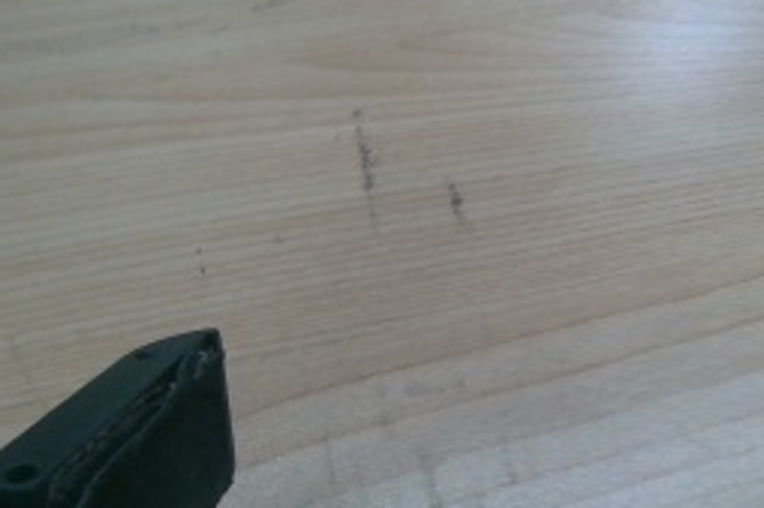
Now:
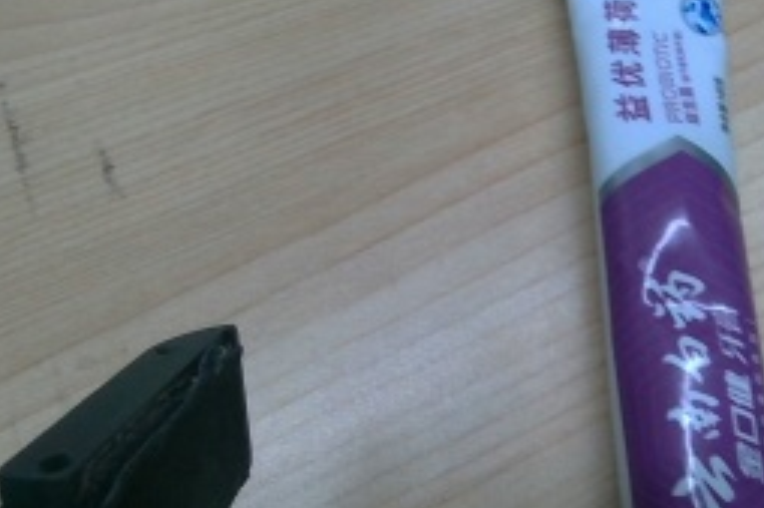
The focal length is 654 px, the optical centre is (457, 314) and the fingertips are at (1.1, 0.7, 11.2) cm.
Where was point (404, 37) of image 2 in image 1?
[762, 137]
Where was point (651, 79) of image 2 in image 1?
out of view
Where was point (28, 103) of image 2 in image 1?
[382, 132]
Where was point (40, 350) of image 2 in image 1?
[367, 365]
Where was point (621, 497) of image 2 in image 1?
out of view
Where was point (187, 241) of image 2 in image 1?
[537, 285]
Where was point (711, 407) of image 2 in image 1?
out of view
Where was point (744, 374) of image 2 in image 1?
out of view
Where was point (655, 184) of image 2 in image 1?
out of view
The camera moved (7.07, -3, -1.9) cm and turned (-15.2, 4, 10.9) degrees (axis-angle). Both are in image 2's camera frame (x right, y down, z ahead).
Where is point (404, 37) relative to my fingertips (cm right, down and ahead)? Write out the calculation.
Same point in image 1: (762, 137)
Lens distortion: small
Without the rotation = (762, 137) rotated by (15.2, -4, -10.9) degrees = (683, -118)
Shift in x = 683 - 404 = 279 px
Pixels from centre = 683 - 457 = 226 px
Depth = (focal length * move right - pixels from centre * move ahead) / shift = (654 * 7.07 - 226 * (-1.9)) / 279 = (4623.78 - (-429.4)) / 279 = 5053.18 / 279 = 18.1 cm
Right of the camera = (x - centre x) * depth / focal length = (404 - 457) * 18.1 / 654 = -1.5 cm
Down from the camera = (y - centre y) * depth / focal length = (37 - 314) * 18.1 / 654 = -7.7 cm
Offset = (right, down, depth) - fingertips = (-1.5, -7.7, 18.1) - (1.1, 0.7, 11.2) = (-2.6, -8.4, 6.9) cm
Would closing now pinch that exact spot? no
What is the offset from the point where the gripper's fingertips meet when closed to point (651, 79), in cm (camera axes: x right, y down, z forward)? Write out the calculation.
Same point in image 1: out of view, so can't triangulate
Depth ≈ 15.7 cm
Right of the camera = (x - centre x) * depth / focal length = (651 - 457) * 15.7 / 654 = 4.7 cm
Down from the camera = (y - centre y) * depth / focal length = (79 - 314) * 15.7 / 654 = -5.6 cm
Offset = (right, down, depth) - fingertips = (4.7, -5.6, 15.7) - (1.1, 0.7, 11.2) = (3.6, -6.3, 4.5) cm
Would closing now pinch that exact spot? no
